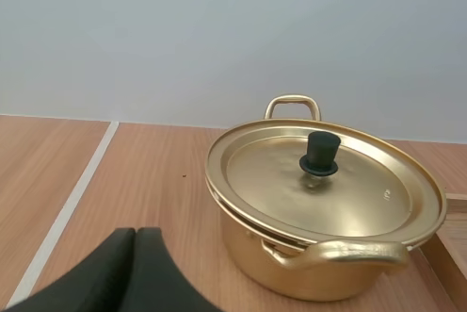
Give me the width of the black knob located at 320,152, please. 2 cm
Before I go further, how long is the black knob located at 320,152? 3 cm
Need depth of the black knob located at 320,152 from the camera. 27 cm
